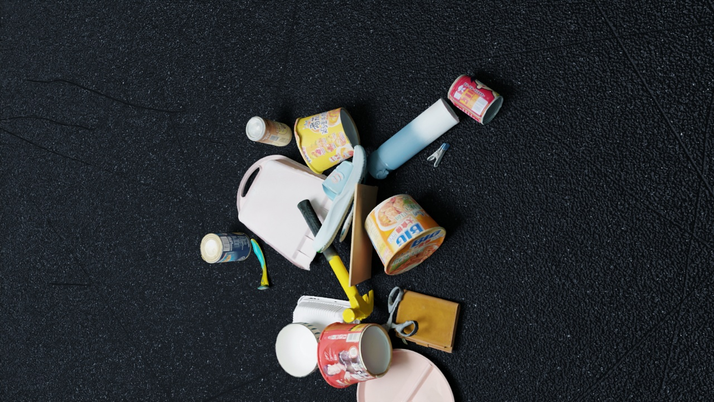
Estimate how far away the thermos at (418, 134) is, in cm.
110.2
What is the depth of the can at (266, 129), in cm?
125.3
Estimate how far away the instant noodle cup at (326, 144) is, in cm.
116.5
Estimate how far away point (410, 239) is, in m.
1.01
